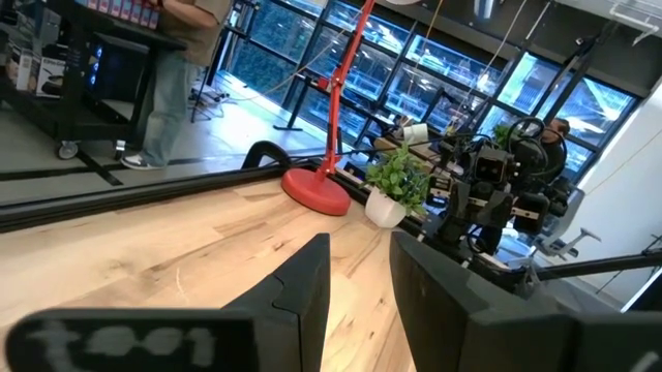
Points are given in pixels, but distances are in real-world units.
Operator: Give an estimate of the distance between the spot at pixel x=434, y=31 and the spot at pixel x=606, y=51.
Robot: Somewhere around 1.96 m.
Operator: What's the camera depth reading for the spot at pixel x=178, y=131?
Robot: Depth: 2.26 m.
Operator: Is the separation between the spot at pixel x=545, y=153 and the camera under 0.2 m? Return a boolean.
Robot: false
Operator: Please tell me the depth of the spot at pixel x=319, y=41 as seen from the camera.
Robot: It's 4.60 m away.
Operator: What depth does the camera see the spot at pixel x=639, y=207 at?
Robot: I'd estimate 3.43 m.
Operator: ok so the spot at pixel x=599, y=178 and the spot at pixel x=434, y=31, which one is further away from the camera in this shot
Robot: It's the spot at pixel x=434, y=31.
Operator: how far is the spot at pixel x=178, y=131 from the spot at pixel x=599, y=178 in real life
Robot: I get 4.13 m.
